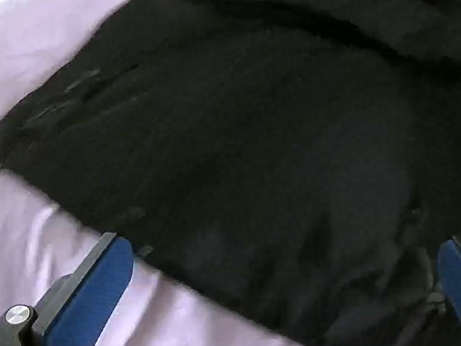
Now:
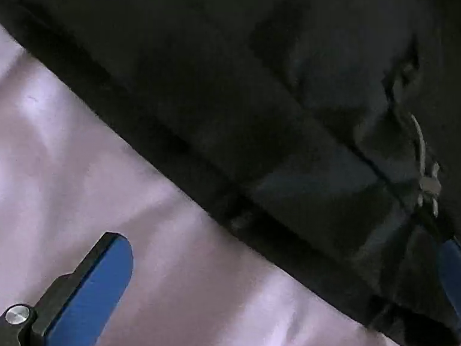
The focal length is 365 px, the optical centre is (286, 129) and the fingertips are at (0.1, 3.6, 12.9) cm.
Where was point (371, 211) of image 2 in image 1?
[396, 325]
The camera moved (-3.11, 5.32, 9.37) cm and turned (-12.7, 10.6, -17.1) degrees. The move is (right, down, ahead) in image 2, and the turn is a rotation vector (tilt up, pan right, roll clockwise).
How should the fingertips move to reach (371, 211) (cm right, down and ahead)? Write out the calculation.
Match in image 1: (396, 325)
Lens distortion: noticeable, but triangulation still works here
With the camera's turn undone = (396, 325) rotated by (12.7, -10.6, 17.1) degrees = (276, 239)
Disparity in x = 276 - 371 = -95 px
Pixels from centre = 276 - 286 = -10 px
Depth = (focal length * move right - pixels from centre * move ahead) / disparity = (365 * (-3.11) - (-10) * 9.37) / (-95) = (-1135.15 - (-93.7)) / (-95) = -1041.45 / (-95) = 11.0 cm
Right of the camera ≈ 2.7 cm
Down from the camera ≈ 2.6 cm
From the fingertips = (right, down, depth) - fingertips = (2.7, 2.6, 11.0) - (0.1, 3.6, 12.9) = (2.6, -1.0, -1.9) cm
Is that point where the fingertips would close? maybe
